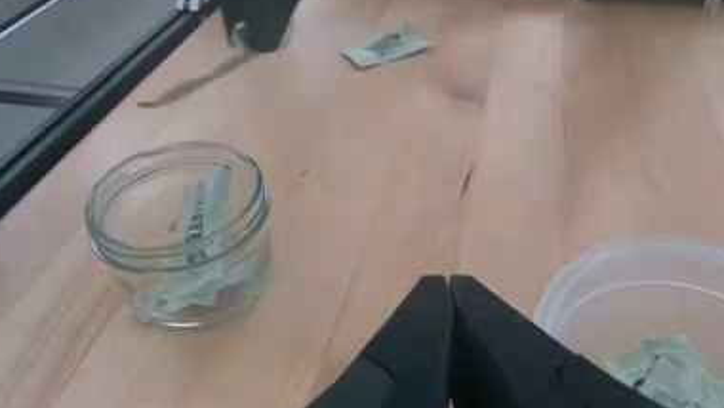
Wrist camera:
Prompt: Width across the jar @ [178, 204], please. Answer in a sentence.
Response: For the jar @ [178, 204], the width is 2.6 inches.

